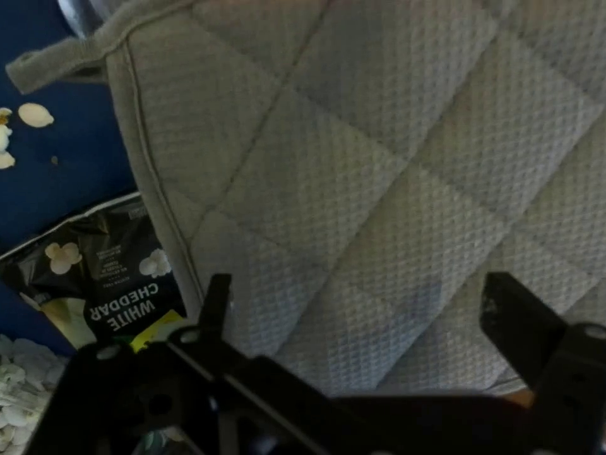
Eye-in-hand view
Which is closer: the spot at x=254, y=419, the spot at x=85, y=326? The spot at x=254, y=419
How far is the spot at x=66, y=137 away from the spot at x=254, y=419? 242 millimeters
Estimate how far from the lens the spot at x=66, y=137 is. 268 millimeters
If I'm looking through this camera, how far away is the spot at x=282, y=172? 171 millimeters
